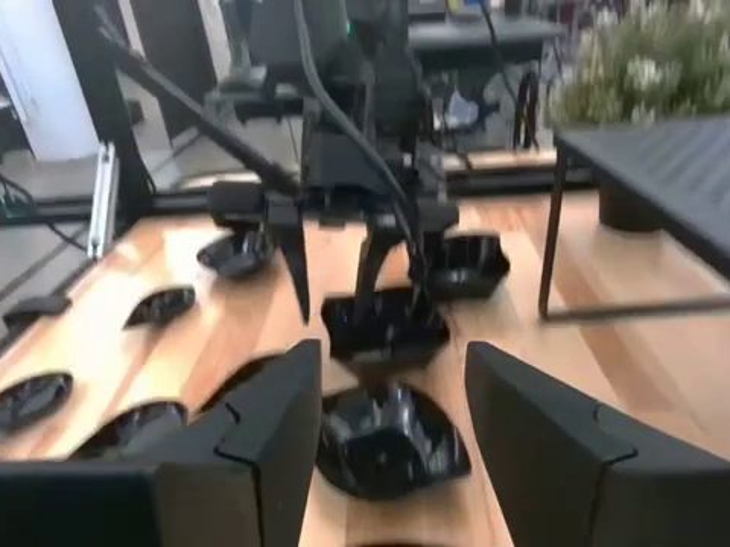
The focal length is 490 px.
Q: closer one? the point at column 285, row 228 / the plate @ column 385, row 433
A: The plate @ column 385, row 433
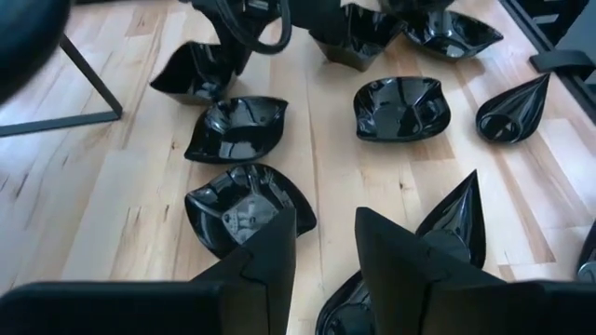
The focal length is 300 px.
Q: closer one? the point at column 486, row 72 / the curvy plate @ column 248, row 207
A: The curvy plate @ column 248, row 207
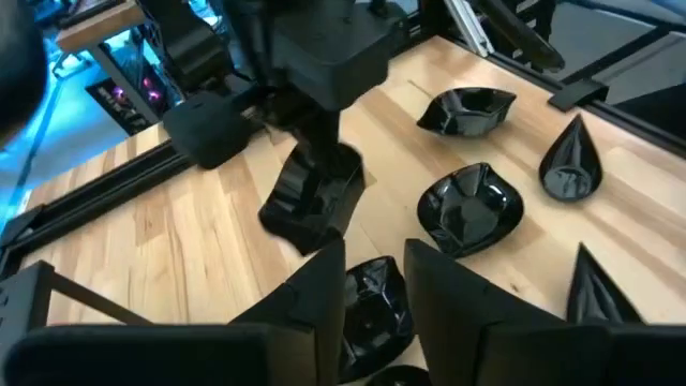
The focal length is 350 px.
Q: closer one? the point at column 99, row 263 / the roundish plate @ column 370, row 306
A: The roundish plate @ column 370, row 306
